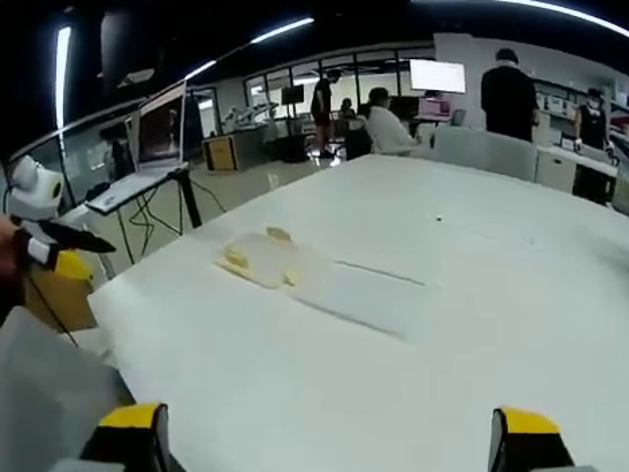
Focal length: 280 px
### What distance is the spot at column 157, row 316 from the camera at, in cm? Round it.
About 37 cm from the camera.

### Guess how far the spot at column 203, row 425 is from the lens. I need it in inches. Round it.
Depth: 8 in.

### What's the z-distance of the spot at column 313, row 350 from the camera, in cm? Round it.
Close to 29 cm.

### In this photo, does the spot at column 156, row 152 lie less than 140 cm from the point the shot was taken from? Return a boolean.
true

